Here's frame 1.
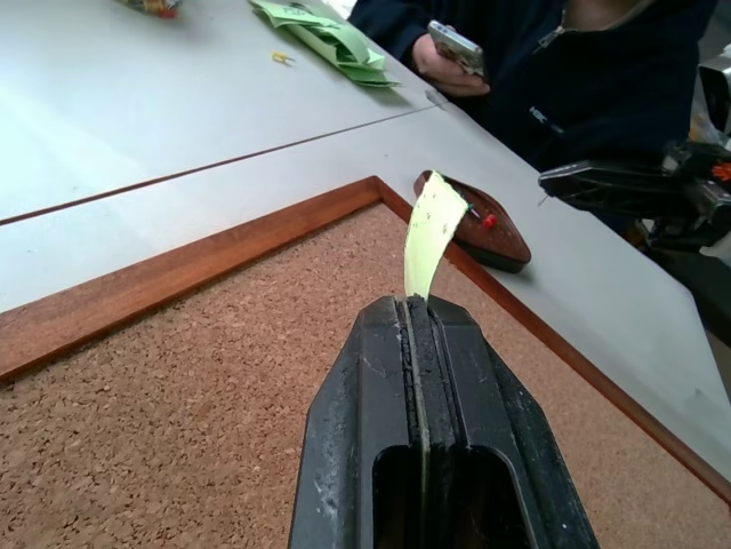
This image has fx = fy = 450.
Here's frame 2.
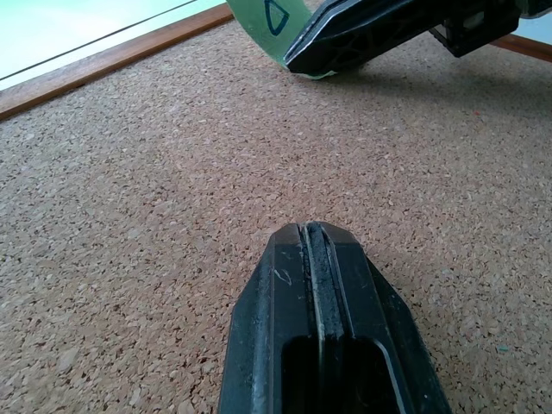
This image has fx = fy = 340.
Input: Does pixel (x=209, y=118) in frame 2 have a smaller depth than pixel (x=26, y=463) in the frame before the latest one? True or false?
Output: false
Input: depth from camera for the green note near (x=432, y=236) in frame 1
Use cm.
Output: approx. 10.5 cm
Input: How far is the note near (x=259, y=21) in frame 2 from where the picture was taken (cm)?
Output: approx. 17.7 cm
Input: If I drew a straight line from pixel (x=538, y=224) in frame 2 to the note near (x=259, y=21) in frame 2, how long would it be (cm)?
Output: approx. 15.7 cm
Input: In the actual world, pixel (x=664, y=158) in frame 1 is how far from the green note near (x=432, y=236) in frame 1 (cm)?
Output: approx. 23.5 cm
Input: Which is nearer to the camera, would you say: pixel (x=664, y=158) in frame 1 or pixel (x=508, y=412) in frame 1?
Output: pixel (x=508, y=412) in frame 1
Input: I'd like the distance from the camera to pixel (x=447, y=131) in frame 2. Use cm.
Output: approx. 15.2 cm
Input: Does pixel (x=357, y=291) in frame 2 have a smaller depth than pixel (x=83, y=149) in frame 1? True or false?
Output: true
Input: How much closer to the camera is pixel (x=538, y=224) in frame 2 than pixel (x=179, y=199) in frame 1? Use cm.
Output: 7.7 cm
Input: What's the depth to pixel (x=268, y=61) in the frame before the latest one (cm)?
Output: approx. 36.8 cm
